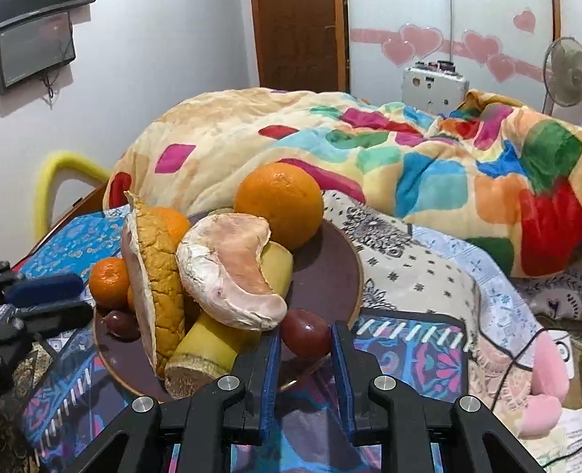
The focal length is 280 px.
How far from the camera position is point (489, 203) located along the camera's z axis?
13.50 inches

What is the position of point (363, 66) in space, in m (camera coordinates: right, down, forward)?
(0.478, -1.173, 1.620)

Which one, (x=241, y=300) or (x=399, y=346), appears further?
(x=399, y=346)

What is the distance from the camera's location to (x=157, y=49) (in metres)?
1.355

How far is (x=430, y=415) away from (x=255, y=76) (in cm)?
294.4

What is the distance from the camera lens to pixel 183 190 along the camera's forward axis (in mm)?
487

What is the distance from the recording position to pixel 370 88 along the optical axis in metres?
1.696

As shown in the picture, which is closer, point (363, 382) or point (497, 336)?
point (363, 382)

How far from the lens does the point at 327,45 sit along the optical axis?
2064 millimetres

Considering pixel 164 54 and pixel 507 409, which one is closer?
pixel 507 409

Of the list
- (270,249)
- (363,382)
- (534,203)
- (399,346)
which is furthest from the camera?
(534,203)

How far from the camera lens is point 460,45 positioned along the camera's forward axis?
1249 mm

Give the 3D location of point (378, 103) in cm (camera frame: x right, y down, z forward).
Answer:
(58.7, -93.3, 173.0)

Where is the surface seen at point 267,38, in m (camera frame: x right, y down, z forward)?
(-0.243, -1.893, 2.194)

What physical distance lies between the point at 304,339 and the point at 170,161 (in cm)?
54.8

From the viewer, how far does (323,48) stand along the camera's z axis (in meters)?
2.091

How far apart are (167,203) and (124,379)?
1.386 feet

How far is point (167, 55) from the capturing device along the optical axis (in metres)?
1.450

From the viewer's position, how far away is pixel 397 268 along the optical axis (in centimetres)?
19.4

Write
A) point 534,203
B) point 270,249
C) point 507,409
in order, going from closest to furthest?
point 270,249 → point 507,409 → point 534,203

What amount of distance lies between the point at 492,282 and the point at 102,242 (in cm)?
49.9

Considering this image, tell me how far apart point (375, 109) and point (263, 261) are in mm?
884

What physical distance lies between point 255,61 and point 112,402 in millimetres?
2893
